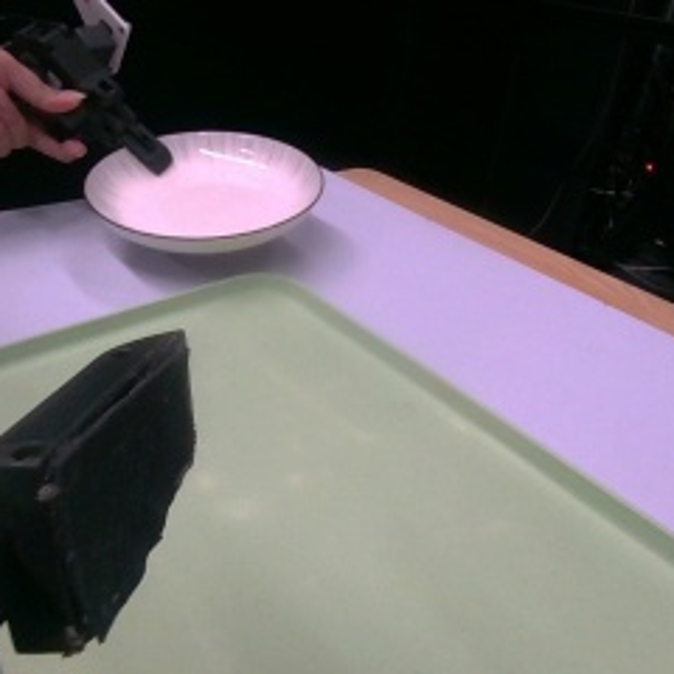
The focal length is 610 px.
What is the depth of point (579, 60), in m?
1.483
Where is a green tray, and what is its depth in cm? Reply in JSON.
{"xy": [391, 543], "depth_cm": 27.5}
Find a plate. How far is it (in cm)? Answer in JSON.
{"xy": [240, 189], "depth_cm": 53.1}
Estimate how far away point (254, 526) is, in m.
0.274
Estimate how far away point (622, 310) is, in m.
0.524
